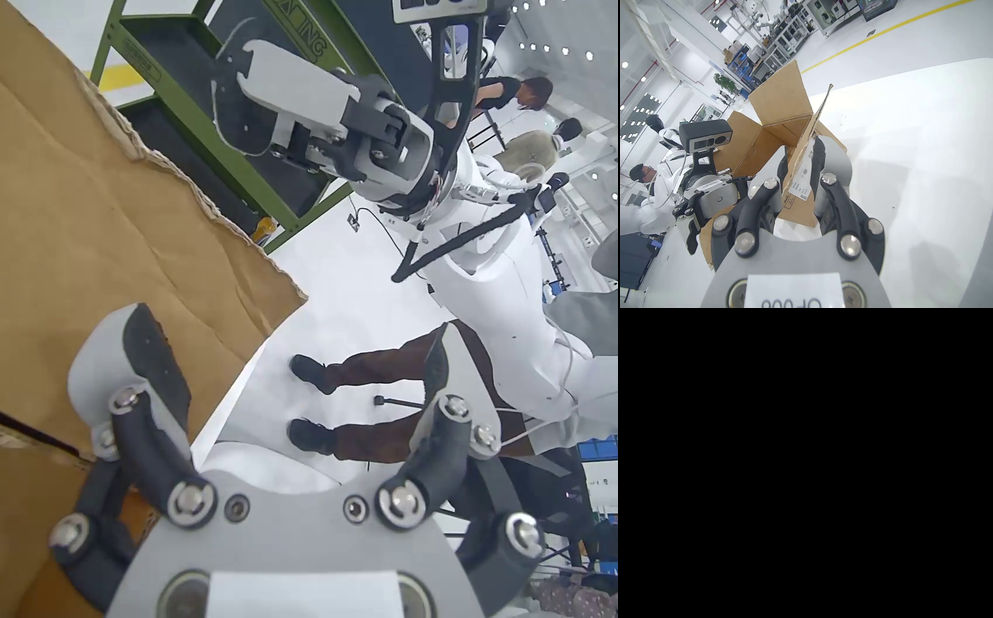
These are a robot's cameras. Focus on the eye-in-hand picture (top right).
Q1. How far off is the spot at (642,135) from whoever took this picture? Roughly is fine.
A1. Approximately 550 cm

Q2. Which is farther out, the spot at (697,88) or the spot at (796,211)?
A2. The spot at (697,88)

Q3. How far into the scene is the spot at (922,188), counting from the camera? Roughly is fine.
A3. Approximately 24 cm

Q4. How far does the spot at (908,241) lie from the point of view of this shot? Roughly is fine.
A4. Approximately 22 cm

